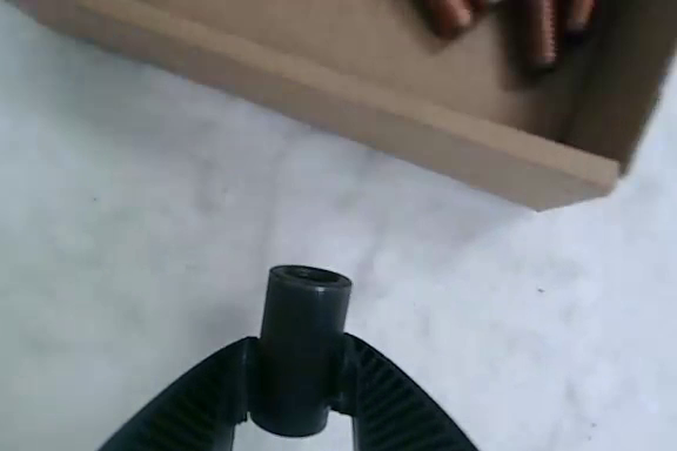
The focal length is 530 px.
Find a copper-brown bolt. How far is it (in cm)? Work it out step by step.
Pixel: (450, 17)
Opposite edges: (431, 18), (473, 18)
Span in the image = 473 − 431 = 42 px
Physical span ≈ 1.2 cm
Depth = focal length × physical span / span in the image = 530 × 1.2 / 42 = 15.1 cm
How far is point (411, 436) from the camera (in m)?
0.10
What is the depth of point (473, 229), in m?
0.15
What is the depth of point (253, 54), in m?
0.12
